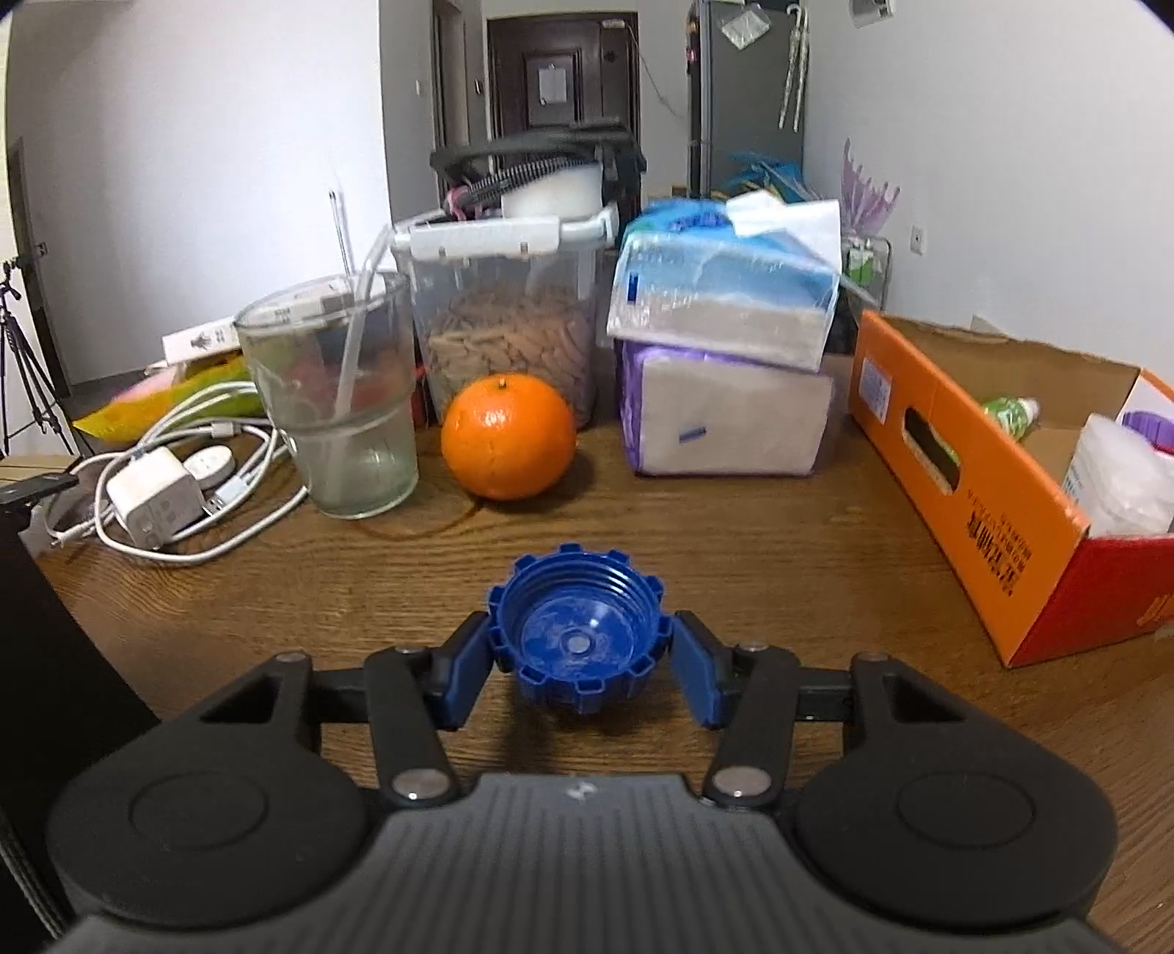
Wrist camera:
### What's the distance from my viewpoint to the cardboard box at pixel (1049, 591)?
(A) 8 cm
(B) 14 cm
(B) 14 cm

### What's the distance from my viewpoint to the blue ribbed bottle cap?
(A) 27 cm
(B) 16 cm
(B) 16 cm

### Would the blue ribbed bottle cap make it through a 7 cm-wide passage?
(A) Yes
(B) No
(A) Yes

